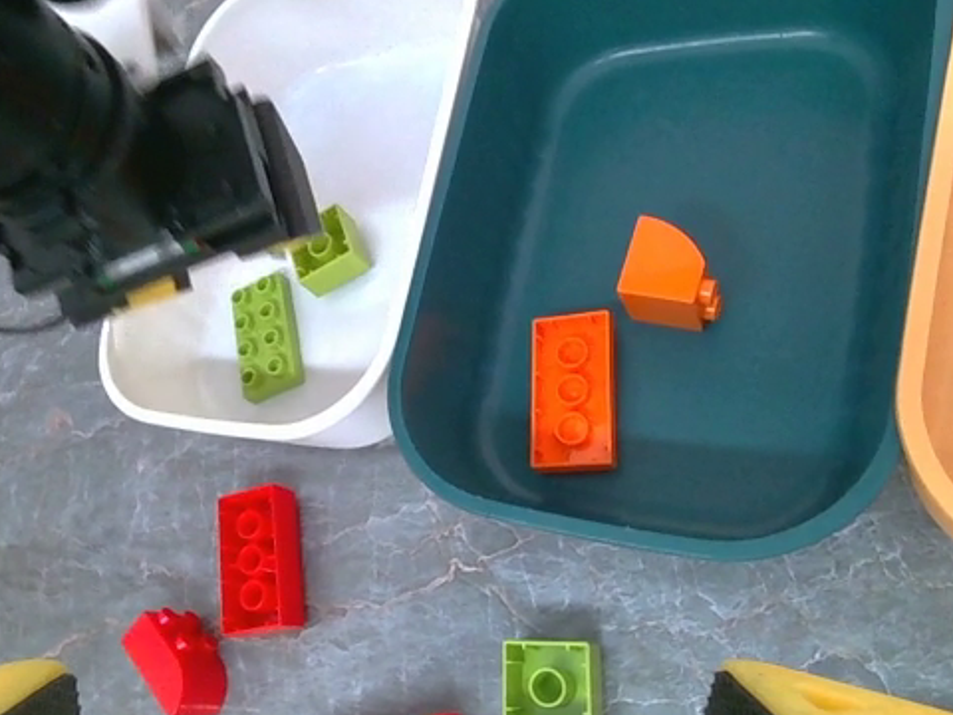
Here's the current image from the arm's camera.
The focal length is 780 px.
To tow the small red studded plastic brick seen at (177,660) closer to the centre of the photo, which side of it should the rope be tied to, right or left?

right

After rotating the image 360 degrees, does the orange block seen at (570,412) appear to the left of the small red studded plastic brick seen at (177,660)?

no

With the gripper at the image centre, which of its sides is more likely to bump the teal tub seen at (733,88), left or right?

right

